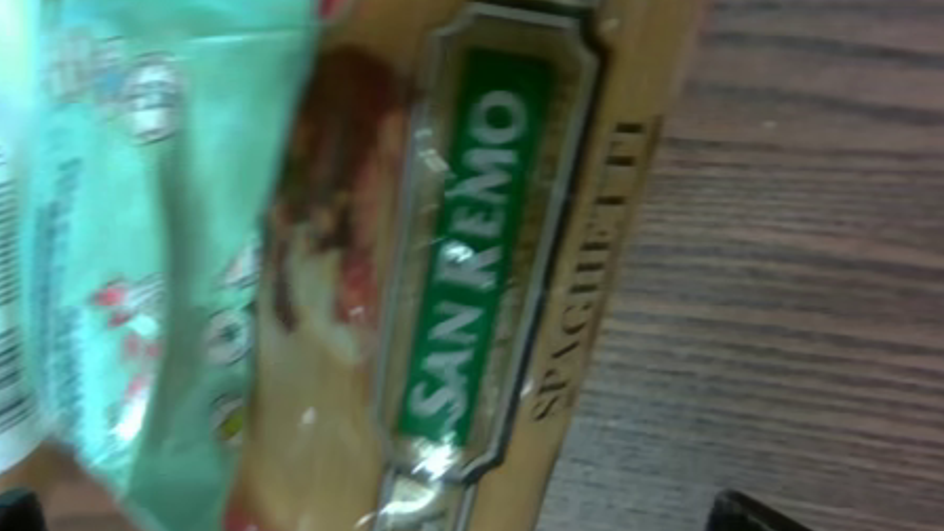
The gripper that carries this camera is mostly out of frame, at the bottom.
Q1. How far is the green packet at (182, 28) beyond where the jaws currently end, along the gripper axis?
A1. Roughly 1.8 in ahead of the tips.

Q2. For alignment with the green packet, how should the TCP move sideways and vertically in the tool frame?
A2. 1.2 in to the left and 2.4 in up, then it's aligned.

